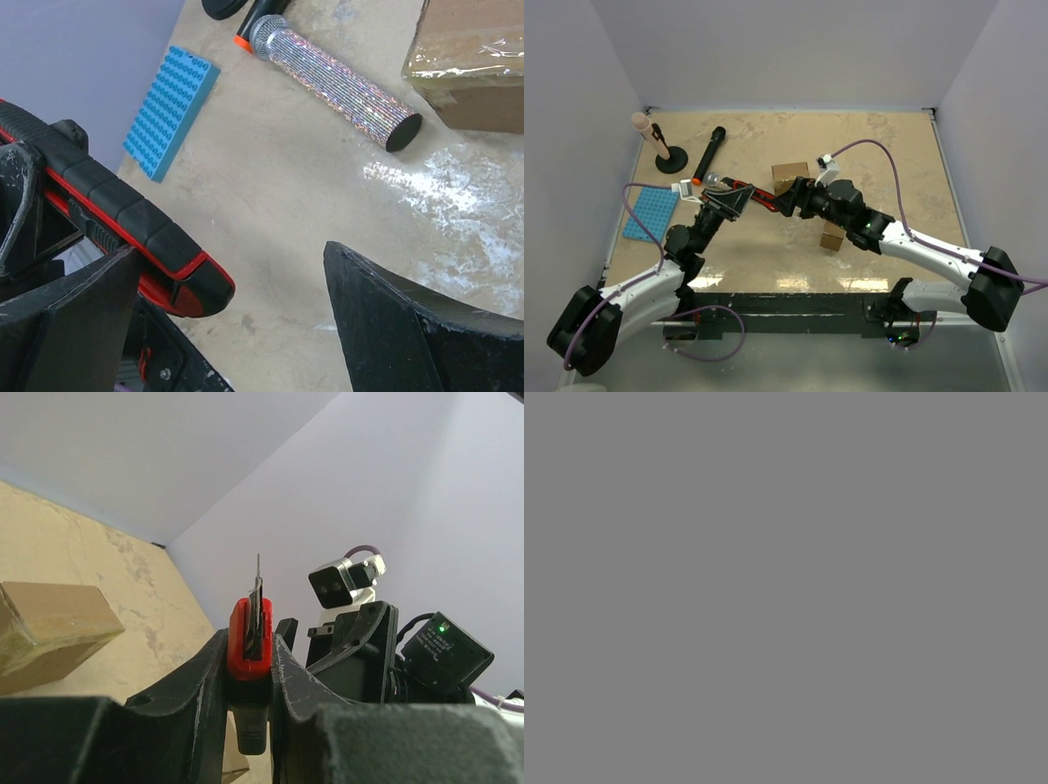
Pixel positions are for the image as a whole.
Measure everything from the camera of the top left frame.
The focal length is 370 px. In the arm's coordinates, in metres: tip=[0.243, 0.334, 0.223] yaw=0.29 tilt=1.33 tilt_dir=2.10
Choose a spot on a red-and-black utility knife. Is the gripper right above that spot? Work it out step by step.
Red-and-black utility knife: at (114, 201)
Spot straight below the gripper: (229, 250)
Gap right in the image: about -0.022 m
Gap up in the image: about 0.016 m
Image right, in the arm's axes = (cos(yaw), sin(yaw)) = (cos(0.29), sin(0.29)) = (0.958, 0.286)
Image up, in the arm's axes = (-sin(yaw), cos(yaw)) = (-0.286, 0.958)
Move = gap right * image right + gap up * image up = -0.022 * (0.958, 0.286) + 0.016 * (-0.286, 0.958) = (-0.026, 0.009) m
Goal = tip + move = (0.243, 0.334) + (-0.026, 0.009) = (0.217, 0.343) m
Length of the move = sqrt((-0.026)^2 + 0.009^2) = 0.028 m
Lined up (within 0.02 m)? 0.028 >= 0.02, so no
